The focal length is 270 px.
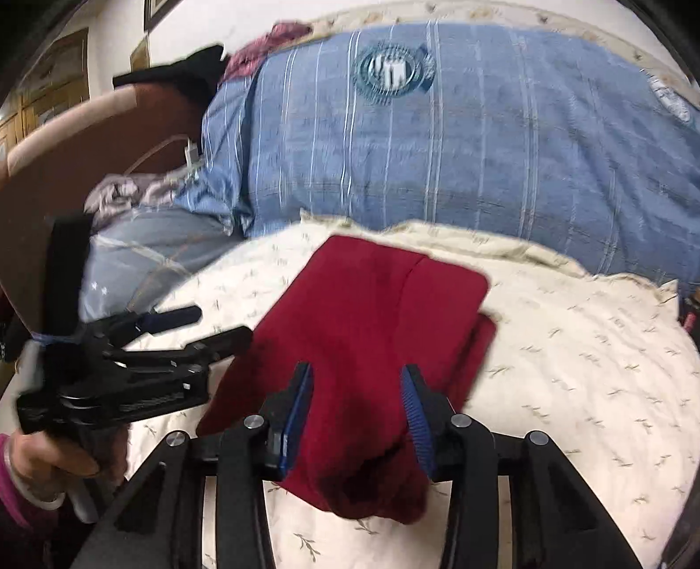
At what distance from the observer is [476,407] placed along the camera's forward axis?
0.180 m

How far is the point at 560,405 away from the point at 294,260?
365 mm

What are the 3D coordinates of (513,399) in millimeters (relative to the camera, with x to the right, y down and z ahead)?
(132, 91, 176)

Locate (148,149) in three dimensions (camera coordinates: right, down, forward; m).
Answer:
(-0.544, -0.373, 0.516)

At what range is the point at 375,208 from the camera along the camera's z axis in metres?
0.439

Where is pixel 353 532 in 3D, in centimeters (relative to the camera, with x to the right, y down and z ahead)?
(0.2, 16.4, 12.4)

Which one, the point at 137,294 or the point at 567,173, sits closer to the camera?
the point at 567,173

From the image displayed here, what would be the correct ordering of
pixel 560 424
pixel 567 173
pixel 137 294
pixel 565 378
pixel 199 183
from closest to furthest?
pixel 560 424 → pixel 565 378 → pixel 567 173 → pixel 137 294 → pixel 199 183

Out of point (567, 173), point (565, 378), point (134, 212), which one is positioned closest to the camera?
point (565, 378)

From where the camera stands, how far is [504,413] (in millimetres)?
169

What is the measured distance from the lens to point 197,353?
12.5 cm

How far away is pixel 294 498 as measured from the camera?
0.149 meters

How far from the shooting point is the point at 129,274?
0.374 meters

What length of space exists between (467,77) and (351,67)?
207 mm

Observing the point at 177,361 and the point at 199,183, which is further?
the point at 199,183

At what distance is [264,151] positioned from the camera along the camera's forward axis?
1.656ft

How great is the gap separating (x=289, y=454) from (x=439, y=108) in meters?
0.461

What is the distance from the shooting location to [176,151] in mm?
582

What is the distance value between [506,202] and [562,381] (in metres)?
0.269

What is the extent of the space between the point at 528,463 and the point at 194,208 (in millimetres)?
631

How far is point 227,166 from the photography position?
1.743 feet

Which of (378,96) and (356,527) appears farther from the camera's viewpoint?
(378,96)

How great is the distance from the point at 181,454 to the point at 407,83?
19.99 inches
